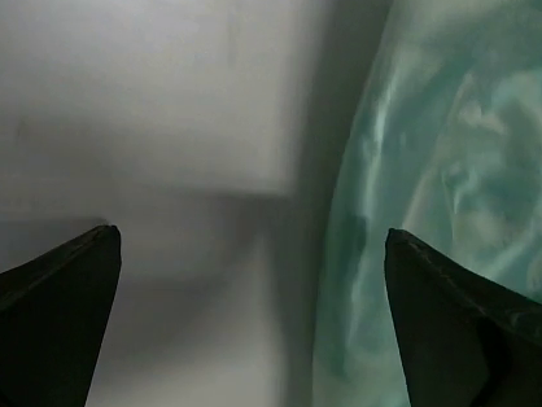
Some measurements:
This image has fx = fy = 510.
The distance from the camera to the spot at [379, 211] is 17.0 cm.
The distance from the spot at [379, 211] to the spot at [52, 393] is 10.9 cm.
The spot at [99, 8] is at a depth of 12.3 cm.
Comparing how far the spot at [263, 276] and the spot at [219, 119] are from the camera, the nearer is the spot at [219, 119].
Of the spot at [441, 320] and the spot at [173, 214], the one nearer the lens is the spot at [441, 320].
